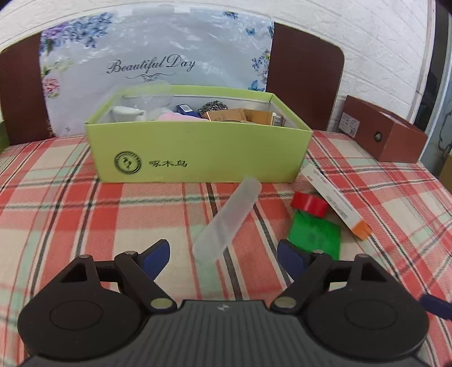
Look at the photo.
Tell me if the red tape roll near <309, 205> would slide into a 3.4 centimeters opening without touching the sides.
yes
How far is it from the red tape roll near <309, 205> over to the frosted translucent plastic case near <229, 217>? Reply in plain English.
Estimated: 9.2 centimeters.
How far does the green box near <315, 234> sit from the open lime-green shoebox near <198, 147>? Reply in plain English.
About 16.2 centimeters, straight-line.
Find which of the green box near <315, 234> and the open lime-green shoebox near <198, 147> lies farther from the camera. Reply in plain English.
It would be the open lime-green shoebox.
